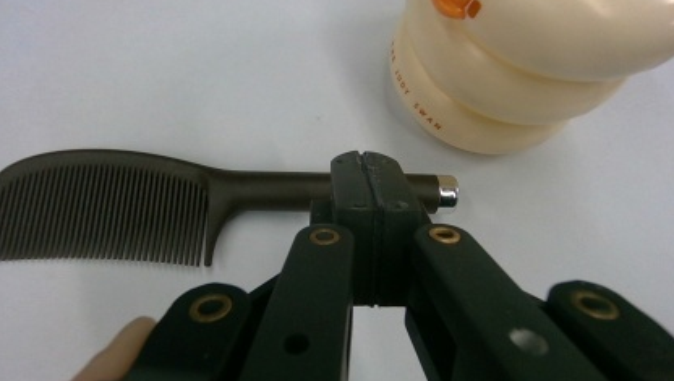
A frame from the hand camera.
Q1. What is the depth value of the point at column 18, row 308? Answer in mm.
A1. ~148 mm

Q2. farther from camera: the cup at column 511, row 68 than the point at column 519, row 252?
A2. No

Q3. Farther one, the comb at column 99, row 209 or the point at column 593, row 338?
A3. The comb at column 99, row 209

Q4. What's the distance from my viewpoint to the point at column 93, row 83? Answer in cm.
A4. ~17.8 cm

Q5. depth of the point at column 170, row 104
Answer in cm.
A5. ~17.9 cm

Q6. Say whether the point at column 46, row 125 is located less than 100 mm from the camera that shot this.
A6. No

